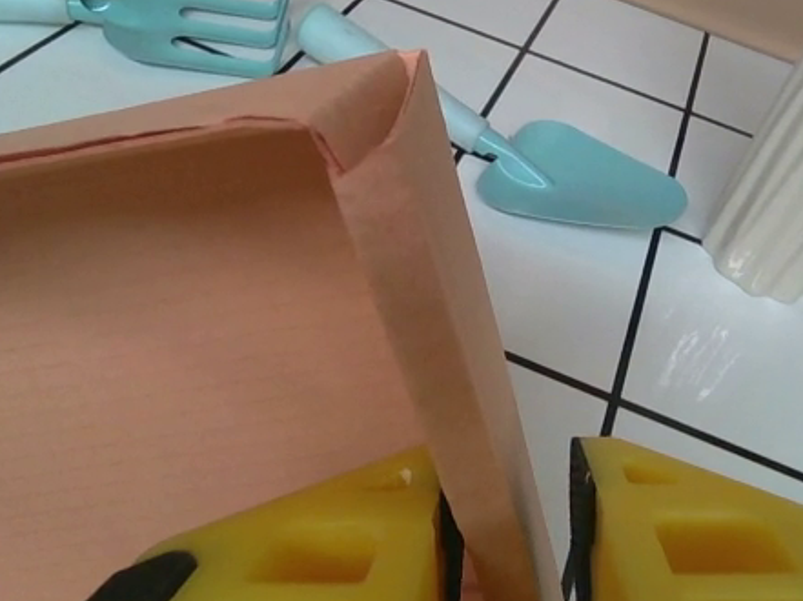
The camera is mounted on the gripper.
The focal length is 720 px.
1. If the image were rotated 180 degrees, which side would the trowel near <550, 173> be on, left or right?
left
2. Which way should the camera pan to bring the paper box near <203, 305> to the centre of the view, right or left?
left
